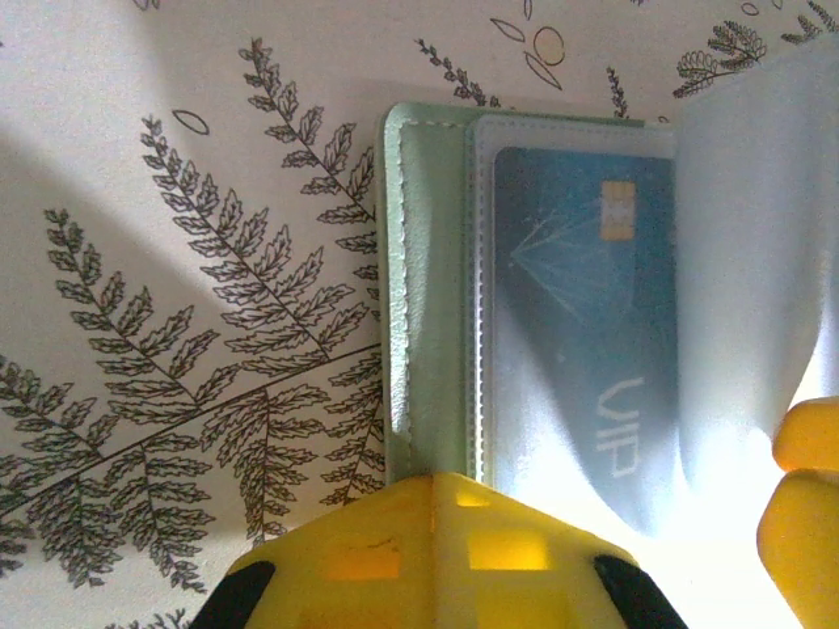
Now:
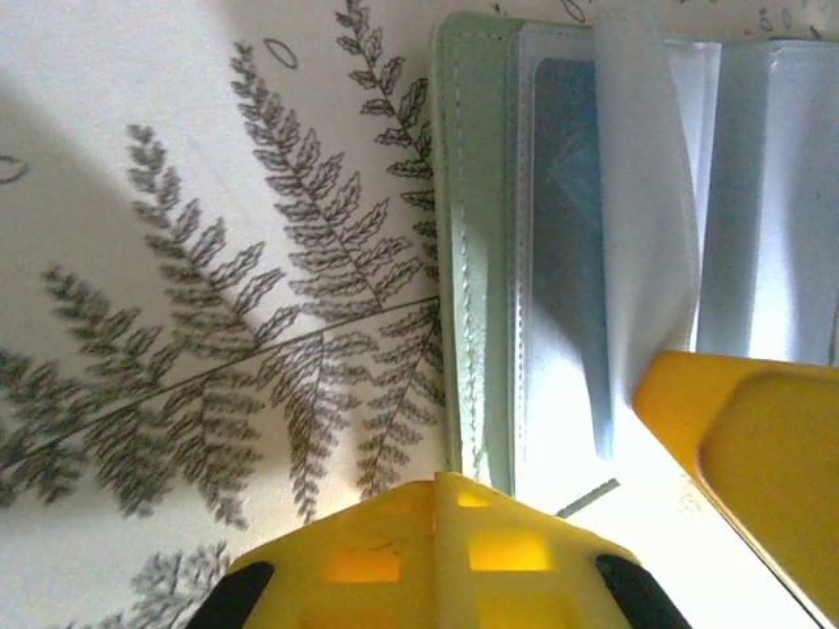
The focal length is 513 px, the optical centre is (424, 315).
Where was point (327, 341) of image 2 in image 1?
[272, 396]
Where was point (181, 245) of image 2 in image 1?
[108, 317]
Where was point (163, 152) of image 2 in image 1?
[80, 231]
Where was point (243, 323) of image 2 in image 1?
[180, 386]
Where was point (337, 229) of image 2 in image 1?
[270, 284]
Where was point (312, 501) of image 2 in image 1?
hidden
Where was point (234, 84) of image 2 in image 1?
[145, 158]
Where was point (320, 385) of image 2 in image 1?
[270, 442]
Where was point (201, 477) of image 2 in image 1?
[151, 543]
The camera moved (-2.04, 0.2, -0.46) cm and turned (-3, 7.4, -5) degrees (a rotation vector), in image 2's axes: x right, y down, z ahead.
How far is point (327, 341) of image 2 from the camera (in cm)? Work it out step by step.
Match in image 1: (272, 396)
Lens distortion: small
Without the rotation = (272, 396) rotated by (3, -7.4, 5) degrees = (192, 355)
Shift in x = 192 - 327 = -135 px
Pixels from centre = 192 - 424 = -232 px
Depth = (focal length * move right - pixels from centre * move ahead) / shift = (513 * (-2.04) - (-232) * (-0.46)) / (-135) = (-1046.52 - 106.72) / (-135) = -1153.24 / (-135) = 8.5 cm
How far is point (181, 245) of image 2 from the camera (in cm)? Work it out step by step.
Match in image 1: (108, 317)
Lens distortion: small
Without the rotation = (108, 317) rotated by (3, -7.4, 5) degrees = (10, 256)
Shift in x = 10 - 181 = -171 px
Pixels from centre = 10 - 424 = -414 px
Depth = (focal length * move right - pixels from centre * move ahead) / shift = (513 * (-2.04) - (-414) * (-0.46)) / (-171) = (-1046.52 - 190.44) / (-171) = -1236.96 / (-171) = 7.2 cm
